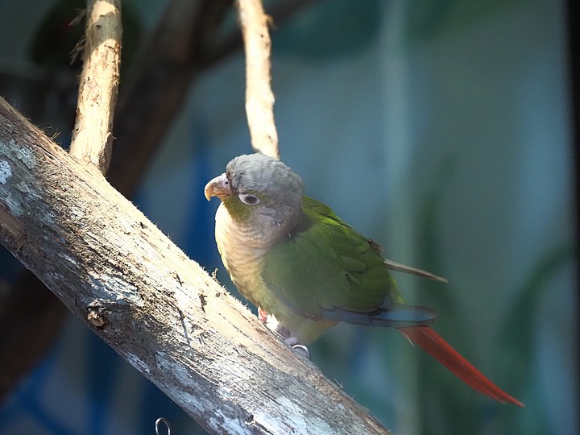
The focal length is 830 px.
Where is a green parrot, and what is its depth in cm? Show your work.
Pixel: (316, 265)
Edge pixels: (207, 185), (521, 405)
Size in the image = sqrt((521 - 207)^2 + (405 - 185)^2) = 383 px
Actual size ≈ 21.8 cm
Distance = focal length * actual size / size in the image = 830 * 21.8 / 383 = 47.2 cm
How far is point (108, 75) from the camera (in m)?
0.483
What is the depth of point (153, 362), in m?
0.407
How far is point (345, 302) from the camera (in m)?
0.473
